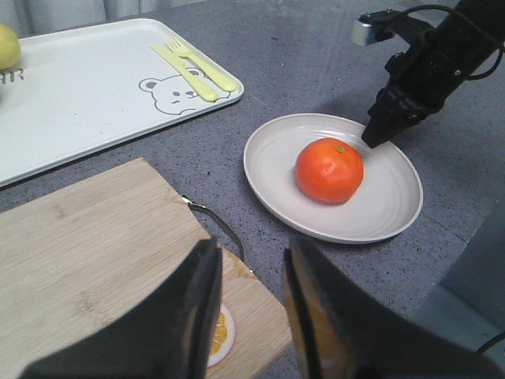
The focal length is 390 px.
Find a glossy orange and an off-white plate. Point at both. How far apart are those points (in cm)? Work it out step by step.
Glossy orange: pixel (328, 167), depth ≈ 39.2 cm
Off-white plate: pixel (384, 205), depth ≈ 43.1 cm
Offset in the image plane ≈ 8.1 cm
Depth offset = 43.1 - 39.2 = 3.9 cm
Straight-line distance = sqrt(offset in the image plane^2 + depth offset^2) = sqrt(8.1^2 + 3.9^2) = 9.0 cm
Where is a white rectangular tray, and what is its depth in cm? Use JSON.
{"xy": [90, 88], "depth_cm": 51.2}
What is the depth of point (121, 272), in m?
0.316
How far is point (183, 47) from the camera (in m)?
0.617
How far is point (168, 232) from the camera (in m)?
0.350
